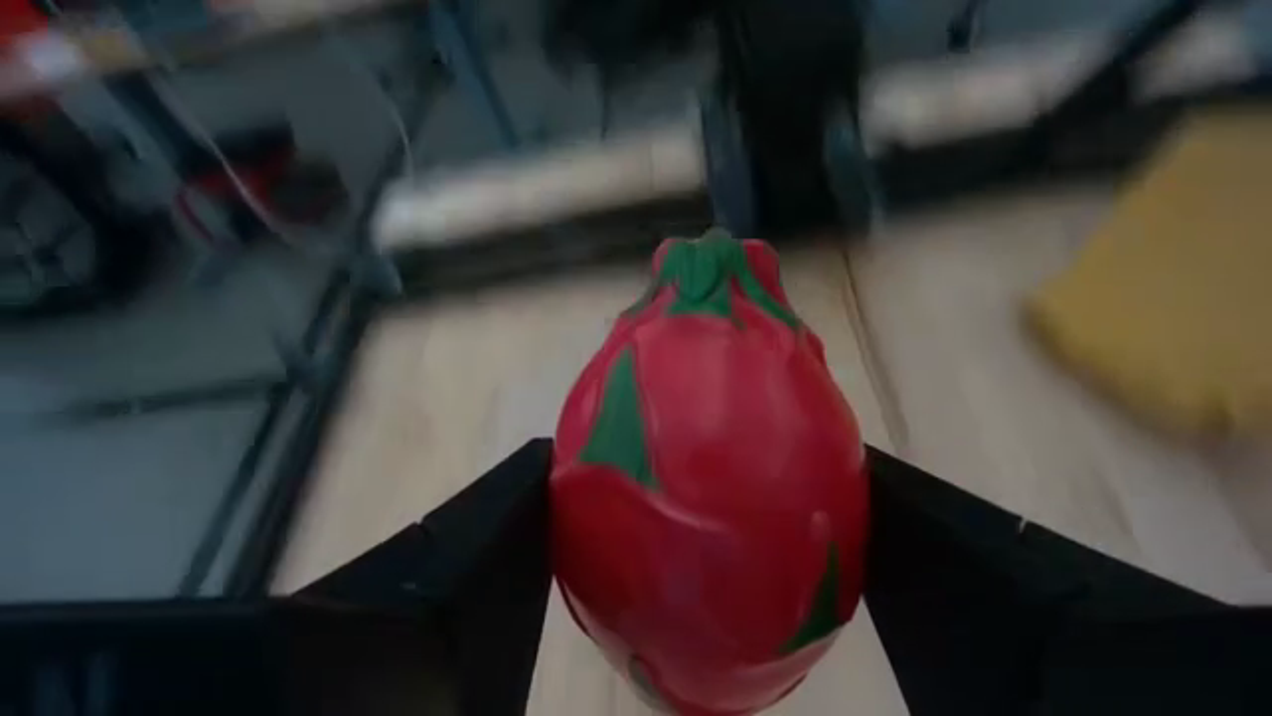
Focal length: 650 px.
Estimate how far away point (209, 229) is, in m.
2.509
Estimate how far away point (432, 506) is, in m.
0.415
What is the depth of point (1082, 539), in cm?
30.3
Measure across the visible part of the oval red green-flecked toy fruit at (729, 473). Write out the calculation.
Real size ~ 4.2 cm
Endpoints: (553, 473), (863, 473)
Size in pixels = 863 - 553 = 310 px
